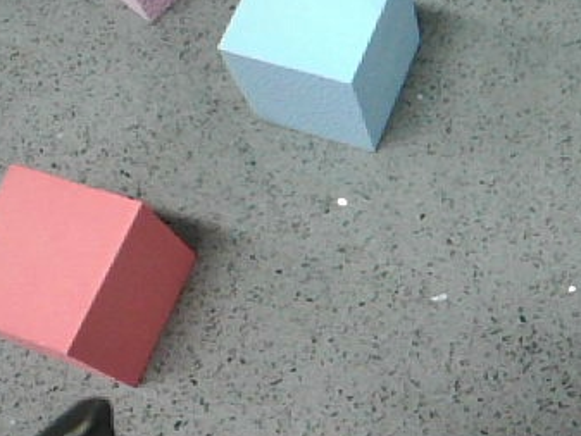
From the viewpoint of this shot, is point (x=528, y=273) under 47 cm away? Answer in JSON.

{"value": true}

